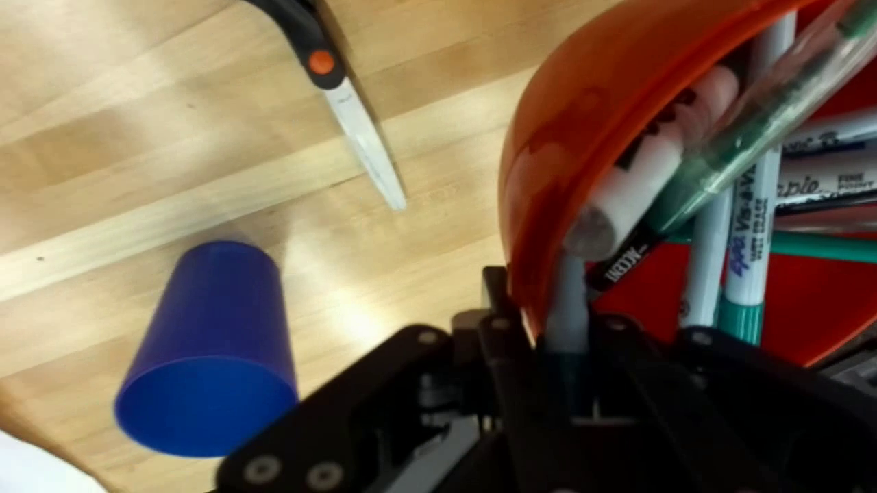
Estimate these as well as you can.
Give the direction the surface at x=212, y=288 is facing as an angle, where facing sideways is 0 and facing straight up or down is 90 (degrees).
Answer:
8
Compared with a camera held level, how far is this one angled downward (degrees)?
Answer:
49
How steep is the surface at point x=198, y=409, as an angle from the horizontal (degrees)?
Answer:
83
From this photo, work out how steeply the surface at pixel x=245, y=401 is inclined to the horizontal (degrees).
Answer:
81
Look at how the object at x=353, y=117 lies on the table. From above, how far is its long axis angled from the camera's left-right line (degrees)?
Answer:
71
